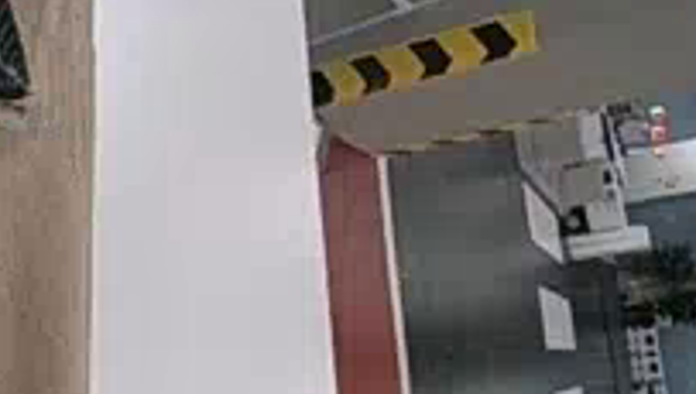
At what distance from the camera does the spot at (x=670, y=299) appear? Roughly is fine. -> 12.96 meters.
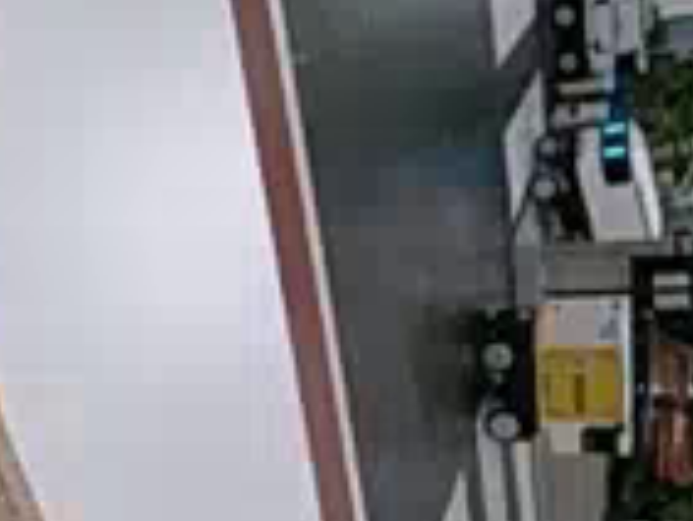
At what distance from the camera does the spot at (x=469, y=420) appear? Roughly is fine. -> 5.10 meters.
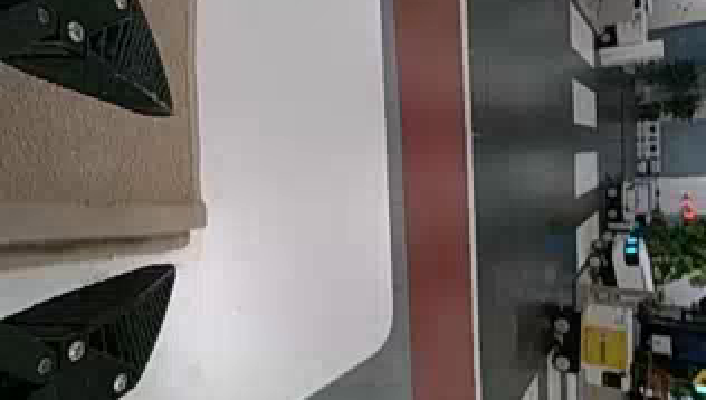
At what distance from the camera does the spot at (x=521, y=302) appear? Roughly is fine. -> 4.13 meters.
